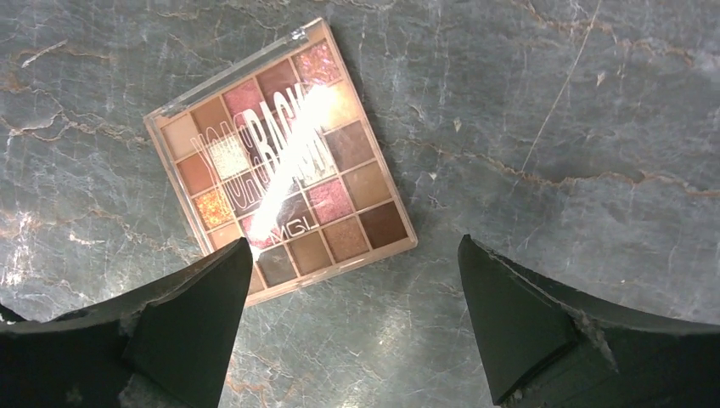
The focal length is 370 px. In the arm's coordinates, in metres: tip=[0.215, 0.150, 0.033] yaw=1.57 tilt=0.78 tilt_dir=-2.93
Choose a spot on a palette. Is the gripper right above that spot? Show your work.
Palette: pixel (263, 138)
Going straight down, the gripper lands at: (363, 236)
Error right in the image ≈ -0.049 m
Error up in the image ≈ 0.045 m
Image right, in the arm's axes = (cos(yaw), sin(yaw)) = (cos(1.57), sin(1.57)) = (0.001, 1.000)
Image up, in the arm's axes = (-sin(yaw), cos(yaw)) = (-1.000, 0.001)
Move = error right × image right + error up × image up = -0.049 × (0.001, 1.000) + 0.045 × (-1.000, 0.001) = (-0.045, -0.049) m
Target = tip + move = (0.215, 0.150) + (-0.045, -0.049) = (0.170, 0.101) m
Length of the move = √((-0.045)² + (-0.049)²) = 0.067 m
Lined up (within 0.02 m)? 0.067 ≥ 0.02, so no
